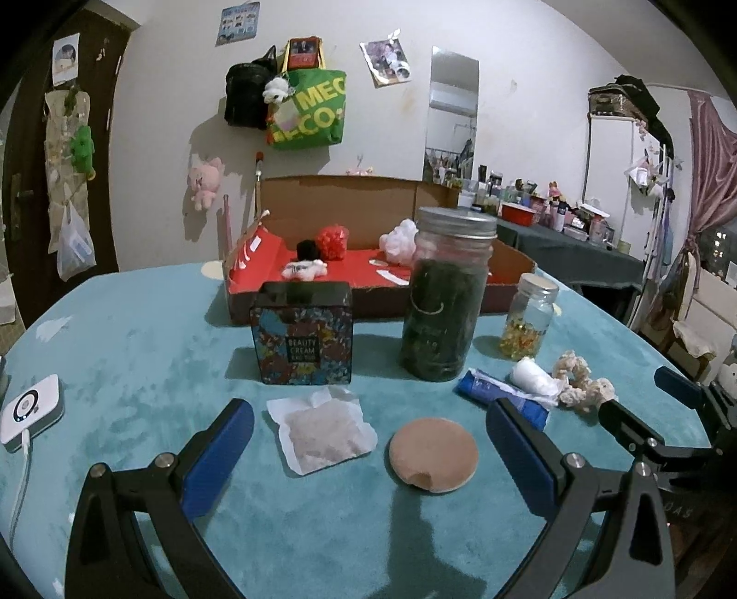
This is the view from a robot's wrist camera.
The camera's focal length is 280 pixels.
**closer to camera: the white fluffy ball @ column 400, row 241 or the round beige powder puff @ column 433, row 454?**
round beige powder puff

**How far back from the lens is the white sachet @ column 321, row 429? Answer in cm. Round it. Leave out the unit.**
16

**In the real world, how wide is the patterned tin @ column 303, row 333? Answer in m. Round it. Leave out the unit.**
0.07

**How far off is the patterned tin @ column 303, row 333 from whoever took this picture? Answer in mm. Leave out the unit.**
180

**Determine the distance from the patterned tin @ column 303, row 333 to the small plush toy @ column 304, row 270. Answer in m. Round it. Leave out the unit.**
0.21

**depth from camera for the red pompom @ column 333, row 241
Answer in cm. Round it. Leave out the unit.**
43

